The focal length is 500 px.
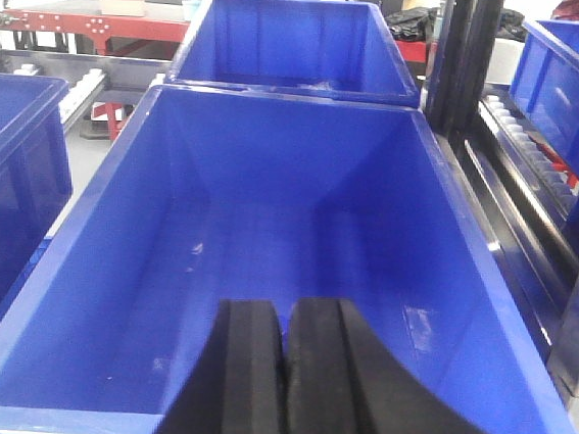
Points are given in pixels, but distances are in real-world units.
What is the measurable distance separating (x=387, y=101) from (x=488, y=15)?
1.259ft

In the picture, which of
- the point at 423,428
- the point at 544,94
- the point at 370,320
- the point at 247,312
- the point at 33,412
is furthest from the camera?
the point at 544,94

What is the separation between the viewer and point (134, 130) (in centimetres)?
55.8

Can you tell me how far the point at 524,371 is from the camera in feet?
1.10

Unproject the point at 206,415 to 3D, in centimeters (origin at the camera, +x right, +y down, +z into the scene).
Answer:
(-1.2, 3.0, 7.8)

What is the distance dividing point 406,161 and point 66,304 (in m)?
0.43

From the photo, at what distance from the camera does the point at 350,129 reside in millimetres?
676

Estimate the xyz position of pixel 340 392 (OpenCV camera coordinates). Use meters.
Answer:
(0.008, 0.029, 0.085)

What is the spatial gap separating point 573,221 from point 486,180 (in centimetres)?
17.6

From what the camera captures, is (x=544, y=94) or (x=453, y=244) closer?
(x=453, y=244)

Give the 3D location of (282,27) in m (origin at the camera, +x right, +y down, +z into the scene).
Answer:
(-0.015, -0.394, 1.035)

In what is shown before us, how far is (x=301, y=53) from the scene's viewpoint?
1.06 meters

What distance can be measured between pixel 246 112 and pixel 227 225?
0.16 meters

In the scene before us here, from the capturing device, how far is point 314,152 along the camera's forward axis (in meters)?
0.70

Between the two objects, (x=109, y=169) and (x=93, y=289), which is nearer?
(x=93, y=289)

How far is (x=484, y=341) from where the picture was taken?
1.296 feet

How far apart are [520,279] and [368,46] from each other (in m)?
0.54

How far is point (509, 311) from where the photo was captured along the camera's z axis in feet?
1.24

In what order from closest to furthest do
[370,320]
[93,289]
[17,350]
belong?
[17,350] < [93,289] < [370,320]

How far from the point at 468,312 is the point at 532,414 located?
11.5cm

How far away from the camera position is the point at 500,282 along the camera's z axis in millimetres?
402

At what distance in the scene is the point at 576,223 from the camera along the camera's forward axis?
0.74 metres

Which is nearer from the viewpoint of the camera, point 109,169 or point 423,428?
point 423,428
